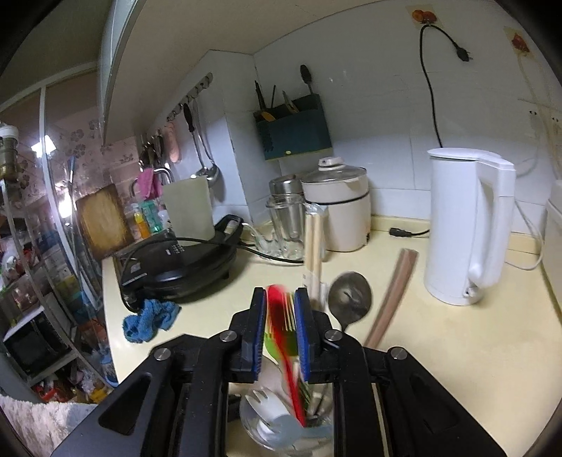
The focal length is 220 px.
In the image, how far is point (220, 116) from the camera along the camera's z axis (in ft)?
1.87

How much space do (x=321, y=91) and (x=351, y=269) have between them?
0.49 meters

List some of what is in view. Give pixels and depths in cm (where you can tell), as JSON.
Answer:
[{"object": "glass", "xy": [281, 422]}, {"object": "metal ladle", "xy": [350, 299], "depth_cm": 11.7}, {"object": "black griddle", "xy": [183, 260], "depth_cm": 44.7}, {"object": "blue cloth", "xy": [148, 320], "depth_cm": 36.1}, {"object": "beige cooker", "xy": [337, 211], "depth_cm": 46.7}, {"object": "red spoon", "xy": [276, 311], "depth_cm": 13.3}]

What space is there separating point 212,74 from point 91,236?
1.13 meters

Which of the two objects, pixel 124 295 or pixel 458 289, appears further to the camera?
pixel 124 295

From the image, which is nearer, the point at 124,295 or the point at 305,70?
the point at 124,295

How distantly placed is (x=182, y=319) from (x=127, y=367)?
0.16 m

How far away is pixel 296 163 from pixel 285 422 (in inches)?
26.96

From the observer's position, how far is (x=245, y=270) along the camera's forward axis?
543 millimetres

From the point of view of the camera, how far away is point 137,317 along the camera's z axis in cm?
37.8

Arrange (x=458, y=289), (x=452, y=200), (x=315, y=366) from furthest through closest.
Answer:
(x=458, y=289)
(x=452, y=200)
(x=315, y=366)

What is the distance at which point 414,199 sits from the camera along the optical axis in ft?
1.56

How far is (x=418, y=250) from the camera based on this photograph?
437 millimetres

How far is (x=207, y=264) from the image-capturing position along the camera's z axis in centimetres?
44.9

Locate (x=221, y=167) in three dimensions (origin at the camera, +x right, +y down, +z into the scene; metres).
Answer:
(-0.186, -0.240, 0.671)

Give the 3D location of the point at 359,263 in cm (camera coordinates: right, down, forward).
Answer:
(18.3, 5.2, 46.2)

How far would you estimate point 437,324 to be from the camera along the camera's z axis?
0.25m

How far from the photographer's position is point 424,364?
19.8 cm
